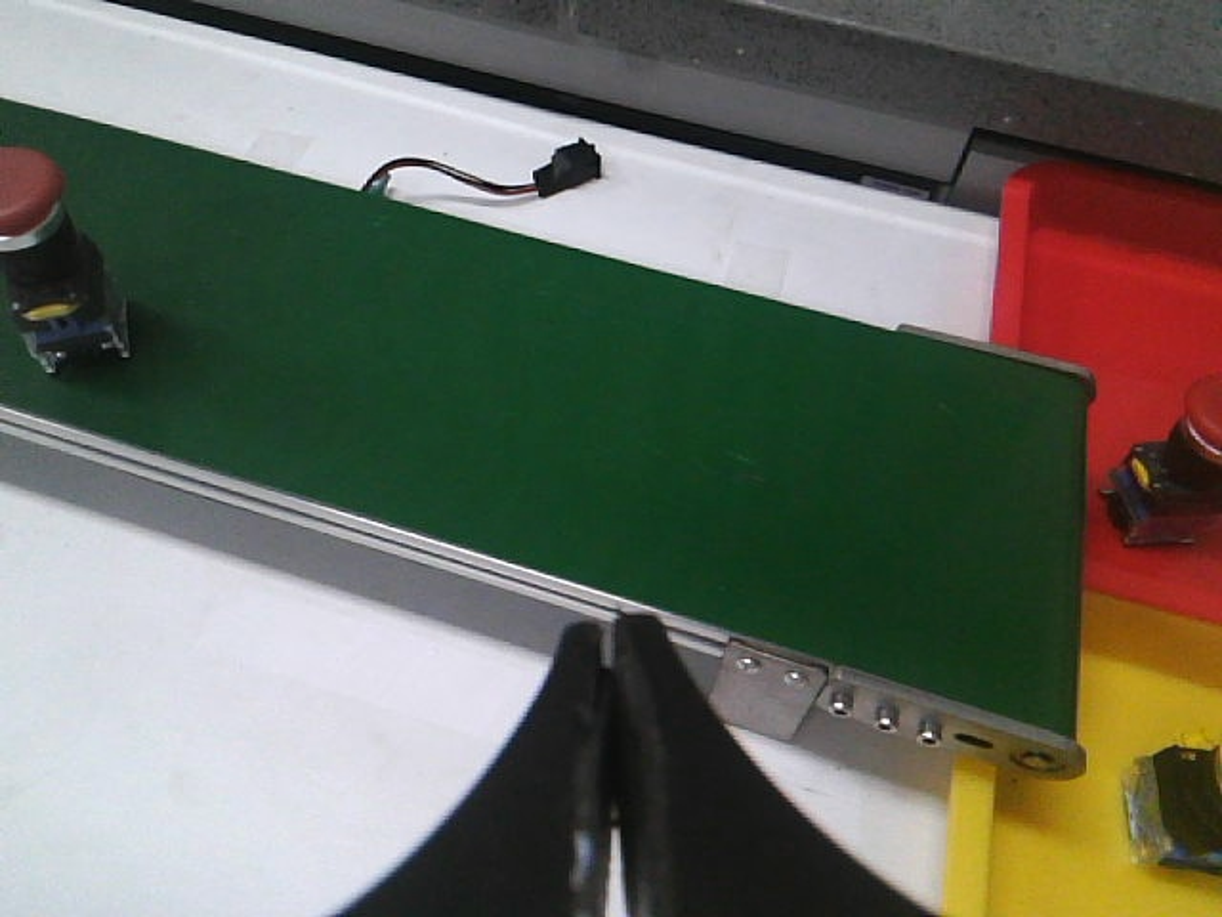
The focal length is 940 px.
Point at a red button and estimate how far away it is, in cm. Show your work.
Position in the image: (31, 180)
Opposite edges: (32, 149), (32, 230)
Size in pixels = 230 - 149 = 81 px
True size ≈ 2.7 cm
Depth = focal length × true size / size in pixels = 940 × 2.7 / 81 = 31.3 cm
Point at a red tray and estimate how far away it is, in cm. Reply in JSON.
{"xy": [1110, 268], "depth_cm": 50.1}
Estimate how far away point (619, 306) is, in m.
0.382
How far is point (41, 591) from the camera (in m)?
0.378
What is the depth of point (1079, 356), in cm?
46.5
